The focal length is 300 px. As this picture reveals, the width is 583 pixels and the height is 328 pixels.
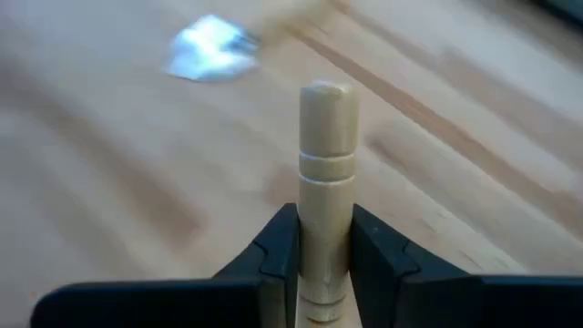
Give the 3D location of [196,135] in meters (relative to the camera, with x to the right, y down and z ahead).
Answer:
(-0.092, -0.026, 0.267)

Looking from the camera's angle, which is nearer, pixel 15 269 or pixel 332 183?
pixel 332 183

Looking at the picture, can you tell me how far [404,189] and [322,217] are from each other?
176 mm

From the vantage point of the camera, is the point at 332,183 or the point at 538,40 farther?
the point at 538,40

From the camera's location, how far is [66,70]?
11.39 inches

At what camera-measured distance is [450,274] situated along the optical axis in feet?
0.195

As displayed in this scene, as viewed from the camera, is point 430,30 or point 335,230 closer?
point 335,230

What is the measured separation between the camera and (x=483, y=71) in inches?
9.86

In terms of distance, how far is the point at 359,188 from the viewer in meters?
0.248

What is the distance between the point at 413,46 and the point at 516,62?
0.285 ft

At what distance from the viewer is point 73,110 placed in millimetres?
282

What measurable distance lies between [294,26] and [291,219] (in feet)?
0.762

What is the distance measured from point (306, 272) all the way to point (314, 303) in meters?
0.012

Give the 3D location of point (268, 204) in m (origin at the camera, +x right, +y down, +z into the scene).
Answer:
(-0.025, 0.035, 0.253)

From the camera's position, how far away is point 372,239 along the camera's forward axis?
7.6cm

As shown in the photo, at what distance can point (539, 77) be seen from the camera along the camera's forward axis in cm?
24.5

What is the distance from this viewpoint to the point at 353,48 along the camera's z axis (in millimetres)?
265

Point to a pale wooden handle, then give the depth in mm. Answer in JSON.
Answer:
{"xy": [326, 136], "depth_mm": 82}
